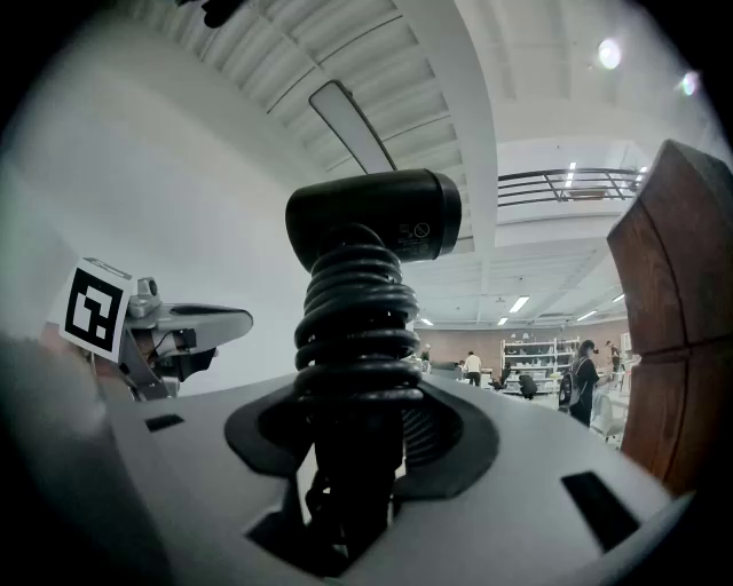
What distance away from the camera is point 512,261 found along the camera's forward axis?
2.32 m

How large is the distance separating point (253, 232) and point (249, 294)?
352 millimetres

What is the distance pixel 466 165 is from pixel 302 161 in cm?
132.2

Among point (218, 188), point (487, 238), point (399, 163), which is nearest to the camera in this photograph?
point (218, 188)

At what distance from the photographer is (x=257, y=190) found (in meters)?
0.87

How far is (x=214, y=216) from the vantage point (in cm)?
66.9

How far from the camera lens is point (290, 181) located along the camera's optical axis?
1.07 m

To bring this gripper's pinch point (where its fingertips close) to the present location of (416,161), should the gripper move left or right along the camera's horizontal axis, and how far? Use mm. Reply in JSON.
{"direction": "right", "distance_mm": 445}

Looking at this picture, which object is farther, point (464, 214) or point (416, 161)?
point (464, 214)

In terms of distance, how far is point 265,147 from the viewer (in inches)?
34.76

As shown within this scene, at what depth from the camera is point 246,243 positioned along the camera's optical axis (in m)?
0.83

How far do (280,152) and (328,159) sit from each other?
1.531 feet

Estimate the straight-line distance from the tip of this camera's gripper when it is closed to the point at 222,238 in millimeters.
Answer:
983

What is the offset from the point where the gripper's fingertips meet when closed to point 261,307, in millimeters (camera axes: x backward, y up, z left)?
(-778, -46, 569)

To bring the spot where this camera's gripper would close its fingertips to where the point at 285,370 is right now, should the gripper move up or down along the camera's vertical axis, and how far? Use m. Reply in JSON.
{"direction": "down", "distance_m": 0.449}

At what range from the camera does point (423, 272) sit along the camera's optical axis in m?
3.23

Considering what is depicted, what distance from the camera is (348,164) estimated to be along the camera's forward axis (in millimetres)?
1333

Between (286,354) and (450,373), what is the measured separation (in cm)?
445.5

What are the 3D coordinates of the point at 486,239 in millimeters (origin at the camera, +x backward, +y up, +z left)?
(-1677, 564, -1373)

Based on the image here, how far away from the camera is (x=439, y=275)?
3224mm

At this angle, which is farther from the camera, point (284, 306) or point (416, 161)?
point (416, 161)

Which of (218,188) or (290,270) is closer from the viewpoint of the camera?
(218,188)

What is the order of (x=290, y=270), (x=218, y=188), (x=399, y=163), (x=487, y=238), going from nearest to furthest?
(x=218, y=188)
(x=290, y=270)
(x=399, y=163)
(x=487, y=238)

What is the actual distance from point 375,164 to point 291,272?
899 millimetres

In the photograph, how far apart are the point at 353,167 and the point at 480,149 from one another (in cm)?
103.8

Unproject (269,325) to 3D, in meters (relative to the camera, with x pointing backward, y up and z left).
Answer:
(-0.916, -0.208, 0.547)

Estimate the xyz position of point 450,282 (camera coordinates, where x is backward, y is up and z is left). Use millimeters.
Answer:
(-3437, 160, -1826)
